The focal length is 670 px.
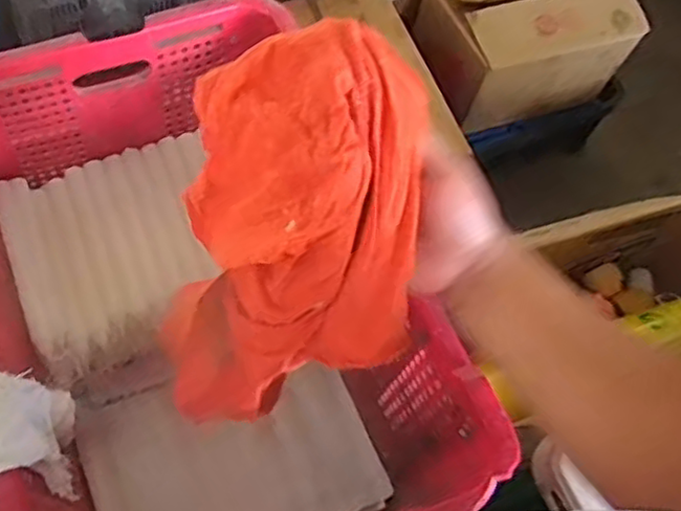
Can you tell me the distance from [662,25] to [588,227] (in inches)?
56.46

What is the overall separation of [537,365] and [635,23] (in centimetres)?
122.2

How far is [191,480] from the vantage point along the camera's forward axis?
2.356 ft

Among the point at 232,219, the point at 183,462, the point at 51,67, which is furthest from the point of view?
the point at 183,462

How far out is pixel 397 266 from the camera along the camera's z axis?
373 millimetres

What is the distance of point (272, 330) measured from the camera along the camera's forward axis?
371mm

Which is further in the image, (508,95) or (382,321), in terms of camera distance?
(508,95)

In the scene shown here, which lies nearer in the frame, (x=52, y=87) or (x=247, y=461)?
(x=52, y=87)

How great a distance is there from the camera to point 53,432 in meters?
0.500

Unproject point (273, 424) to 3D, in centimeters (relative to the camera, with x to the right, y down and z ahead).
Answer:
(-8.0, 19.3, 75.6)

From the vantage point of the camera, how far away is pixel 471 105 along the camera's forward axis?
153.8cm

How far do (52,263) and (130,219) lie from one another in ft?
0.321

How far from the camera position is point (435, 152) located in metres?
0.383

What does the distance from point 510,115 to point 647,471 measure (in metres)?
1.284

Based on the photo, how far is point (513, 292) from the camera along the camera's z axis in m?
0.396

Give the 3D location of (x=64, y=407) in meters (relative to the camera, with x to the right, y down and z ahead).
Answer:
(-0.230, 0.127, 0.525)

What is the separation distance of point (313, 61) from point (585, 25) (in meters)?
1.207

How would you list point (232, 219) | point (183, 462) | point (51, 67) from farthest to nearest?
point (183, 462) > point (51, 67) > point (232, 219)

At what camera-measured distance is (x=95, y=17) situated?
120.4cm

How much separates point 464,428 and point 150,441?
14.60 inches

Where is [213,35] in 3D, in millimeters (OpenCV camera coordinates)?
(-132, -222, 667)

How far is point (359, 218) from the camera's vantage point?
1.154 ft

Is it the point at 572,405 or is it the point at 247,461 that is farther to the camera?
the point at 247,461
